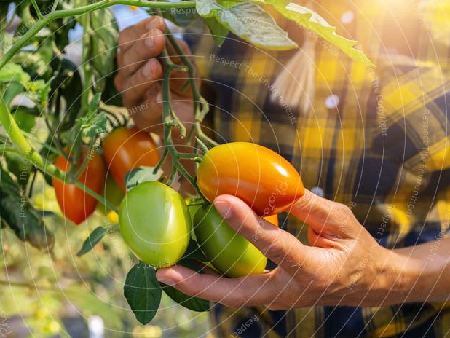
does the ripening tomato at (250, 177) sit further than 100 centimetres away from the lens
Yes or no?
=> No.
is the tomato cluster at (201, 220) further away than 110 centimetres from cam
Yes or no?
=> No.
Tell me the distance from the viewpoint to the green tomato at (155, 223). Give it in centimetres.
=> 51.7 centimetres.
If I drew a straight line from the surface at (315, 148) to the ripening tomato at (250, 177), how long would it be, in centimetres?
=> 28.8 centimetres.
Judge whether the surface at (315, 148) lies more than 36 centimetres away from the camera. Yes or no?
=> Yes.
